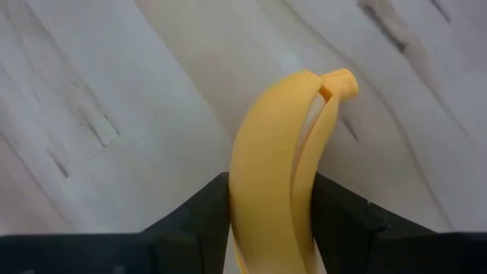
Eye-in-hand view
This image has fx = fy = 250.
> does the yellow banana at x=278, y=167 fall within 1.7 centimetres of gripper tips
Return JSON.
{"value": false}
